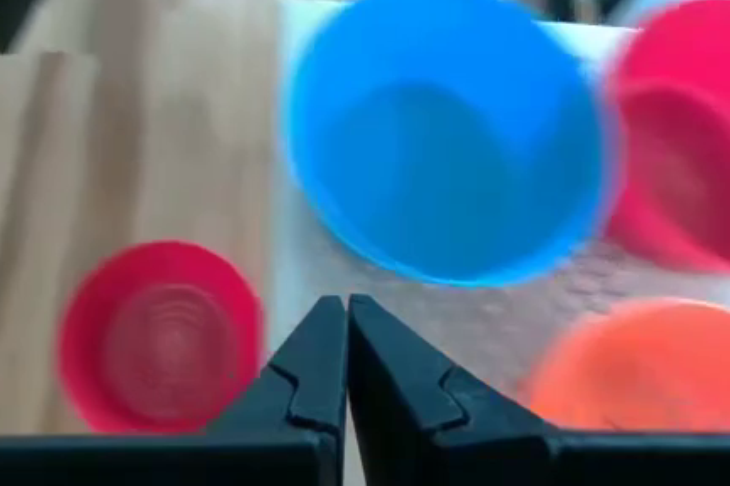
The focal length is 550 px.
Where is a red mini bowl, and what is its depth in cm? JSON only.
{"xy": [161, 334], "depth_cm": 34.7}
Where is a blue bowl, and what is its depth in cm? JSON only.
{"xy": [450, 152], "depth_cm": 23.1}
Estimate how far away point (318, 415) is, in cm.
6.1
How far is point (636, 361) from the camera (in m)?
0.185
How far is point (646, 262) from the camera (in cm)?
23.3
